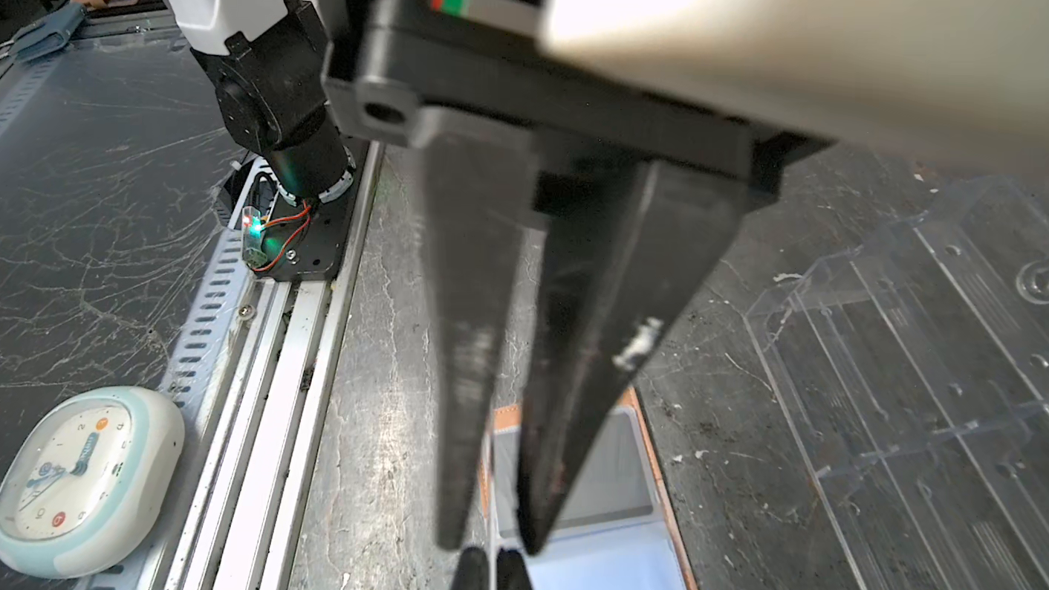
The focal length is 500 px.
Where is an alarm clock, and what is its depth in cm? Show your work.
Pixel: (79, 481)
Opposite edges: (16, 456), (160, 508)
Size in the image = √((160 − 16)² + (508 − 456)²) = 153 px
Actual size ≈ 9.4 cm
Depth = focal length × actual size / size in the image = 500 × 9.4 / 153 = 30.7 cm
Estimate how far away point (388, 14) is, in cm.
8.1
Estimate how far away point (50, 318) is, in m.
0.41
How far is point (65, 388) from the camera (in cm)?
37.6
